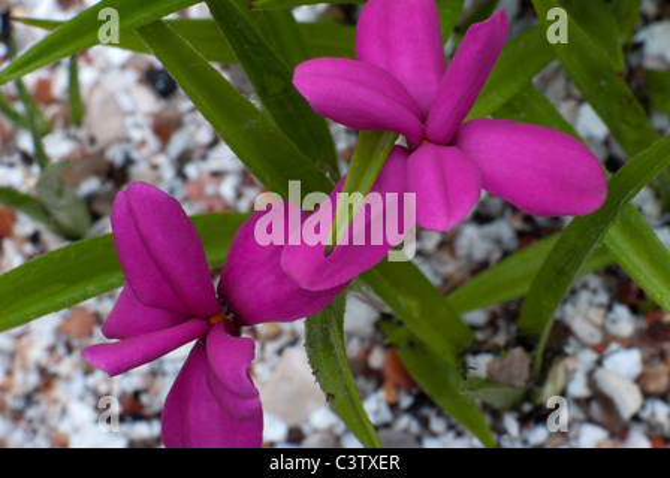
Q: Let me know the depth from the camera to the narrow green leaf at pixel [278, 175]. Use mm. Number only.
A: 112
